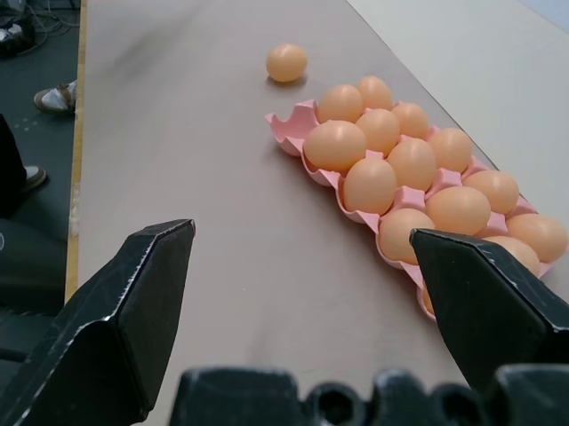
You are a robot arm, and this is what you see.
<question>What's the camera's distance to the surface at (x=258, y=80)? Reply in plain English.</question>
<answer>Estimated at 39.8 centimeters.</answer>
<question>What's the camera's distance to the surface at (x=334, y=166)? Reply in plain English.</question>
<answer>Estimated at 27.0 centimeters.</answer>
<question>What's the camera's distance to the surface at (x=460, y=137)? Reply in plain English.</question>
<answer>Estimated at 29.5 centimeters.</answer>
<question>What's the camera's distance to the surface at (x=113, y=188)? Reply in plain English.</question>
<answer>Estimated at 27.9 centimeters.</answer>
<question>What's the camera's distance to the surface at (x=480, y=206)? Reply in plain English.</question>
<answer>Estimated at 24.6 centimeters.</answer>
<question>What's the camera's distance to the surface at (x=354, y=173)? Reply in plain English.</question>
<answer>Estimated at 26.0 centimeters.</answer>
<question>How far from the camera would you say the surface at (x=358, y=126) is? Reply in plain English.</question>
<answer>29.9 centimeters.</answer>
<question>How far are the surface at (x=460, y=137) and the surface at (x=480, y=206) from each other? Reply in plain English.</question>
<answer>Somewhere around 7.8 centimeters.</answer>
